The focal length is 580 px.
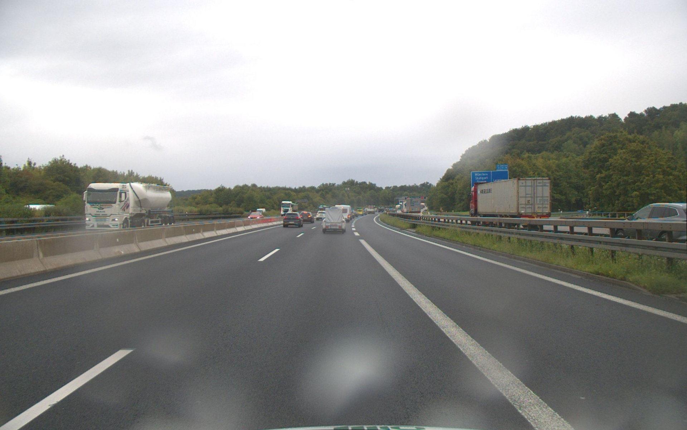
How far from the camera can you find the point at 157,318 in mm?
8394

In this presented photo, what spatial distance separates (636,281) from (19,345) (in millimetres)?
11832

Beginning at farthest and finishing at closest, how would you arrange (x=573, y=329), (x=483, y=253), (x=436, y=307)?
(x=483, y=253), (x=436, y=307), (x=573, y=329)

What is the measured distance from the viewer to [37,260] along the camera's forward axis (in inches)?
561

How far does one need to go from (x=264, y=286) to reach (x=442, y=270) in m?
5.64

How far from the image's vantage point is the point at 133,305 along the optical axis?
9.64 meters

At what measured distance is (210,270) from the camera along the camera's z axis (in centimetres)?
1549

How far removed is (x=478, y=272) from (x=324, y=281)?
452 centimetres

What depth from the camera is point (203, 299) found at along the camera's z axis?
33.5 ft

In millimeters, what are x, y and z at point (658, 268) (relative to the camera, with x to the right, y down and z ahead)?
(6922, 1223, 12945)

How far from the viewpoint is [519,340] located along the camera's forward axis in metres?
7.03

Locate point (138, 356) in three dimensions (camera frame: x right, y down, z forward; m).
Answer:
(-2.29, 1.50, 6.27)

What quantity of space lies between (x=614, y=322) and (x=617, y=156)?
52476 millimetres

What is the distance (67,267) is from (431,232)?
27475 mm

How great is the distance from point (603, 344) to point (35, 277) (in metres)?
12.3

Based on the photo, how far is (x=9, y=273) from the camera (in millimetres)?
12744

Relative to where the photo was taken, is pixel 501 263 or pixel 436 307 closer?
pixel 436 307

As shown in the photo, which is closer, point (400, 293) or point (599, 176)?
point (400, 293)

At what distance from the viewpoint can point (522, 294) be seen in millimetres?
10880

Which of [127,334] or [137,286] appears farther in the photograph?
[137,286]

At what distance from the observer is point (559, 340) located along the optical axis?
23.2 ft

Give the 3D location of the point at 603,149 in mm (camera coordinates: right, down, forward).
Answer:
(27008, -6267, 61358)

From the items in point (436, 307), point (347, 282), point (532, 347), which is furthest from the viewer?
point (347, 282)
